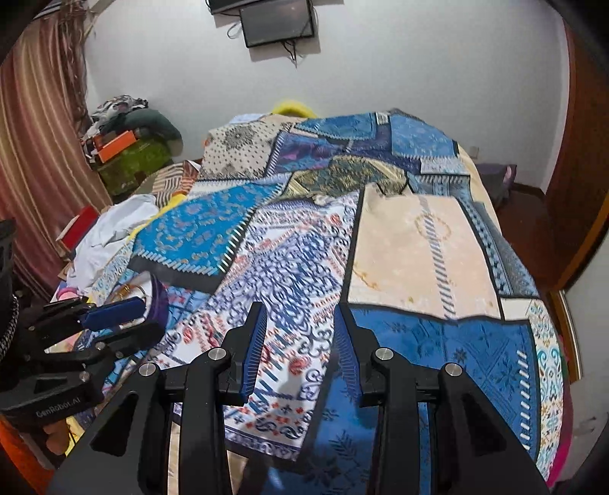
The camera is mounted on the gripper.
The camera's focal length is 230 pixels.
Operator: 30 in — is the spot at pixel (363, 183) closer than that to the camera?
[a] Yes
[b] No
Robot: [a]
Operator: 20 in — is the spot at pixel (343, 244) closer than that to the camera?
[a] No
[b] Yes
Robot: [b]
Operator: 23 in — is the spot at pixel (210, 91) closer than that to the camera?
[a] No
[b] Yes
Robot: [a]
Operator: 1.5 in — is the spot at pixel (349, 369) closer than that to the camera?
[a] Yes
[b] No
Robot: [b]
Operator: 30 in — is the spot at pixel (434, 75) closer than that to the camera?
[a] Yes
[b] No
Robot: [b]
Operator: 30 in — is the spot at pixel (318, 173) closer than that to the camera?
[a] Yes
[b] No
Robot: [a]
